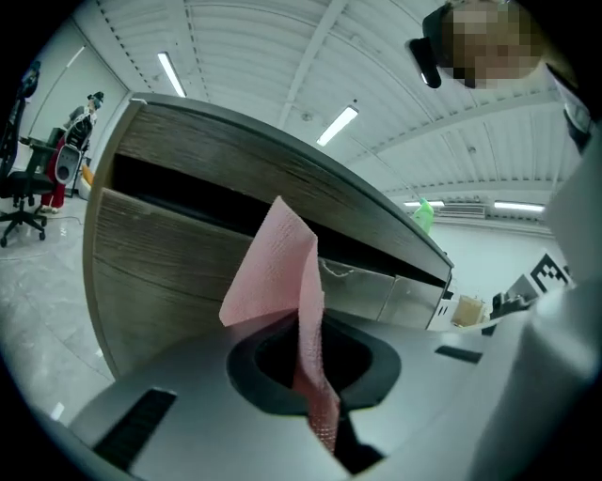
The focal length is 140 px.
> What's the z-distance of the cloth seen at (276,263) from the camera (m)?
It's 0.105 m away.
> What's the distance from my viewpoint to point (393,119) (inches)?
It's about 64.2 in away.
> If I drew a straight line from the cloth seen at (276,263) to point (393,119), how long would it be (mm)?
Close to 2863 mm.
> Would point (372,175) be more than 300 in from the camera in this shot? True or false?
False
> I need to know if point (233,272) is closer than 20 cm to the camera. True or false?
True
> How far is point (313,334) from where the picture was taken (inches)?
That's 3.2 in.
